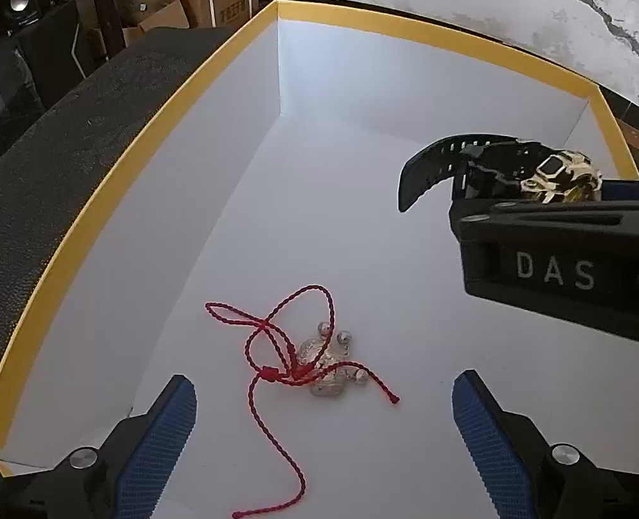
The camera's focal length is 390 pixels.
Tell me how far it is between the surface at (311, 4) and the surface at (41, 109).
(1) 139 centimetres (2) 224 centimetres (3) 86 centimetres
3
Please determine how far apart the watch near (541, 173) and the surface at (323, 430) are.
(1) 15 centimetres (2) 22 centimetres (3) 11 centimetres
1
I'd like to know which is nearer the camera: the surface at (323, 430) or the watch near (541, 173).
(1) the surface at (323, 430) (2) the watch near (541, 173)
2
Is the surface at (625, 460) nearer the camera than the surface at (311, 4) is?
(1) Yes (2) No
1
